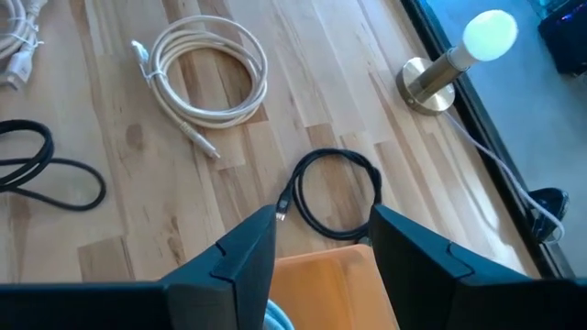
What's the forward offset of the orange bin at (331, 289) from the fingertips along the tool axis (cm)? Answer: 16.7 centimeters
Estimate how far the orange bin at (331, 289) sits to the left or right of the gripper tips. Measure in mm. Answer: Right 25 millimeters
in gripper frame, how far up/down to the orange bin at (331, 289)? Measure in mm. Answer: Down 192 millimeters
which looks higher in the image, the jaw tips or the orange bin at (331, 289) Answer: The jaw tips
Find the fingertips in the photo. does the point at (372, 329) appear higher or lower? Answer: Lower
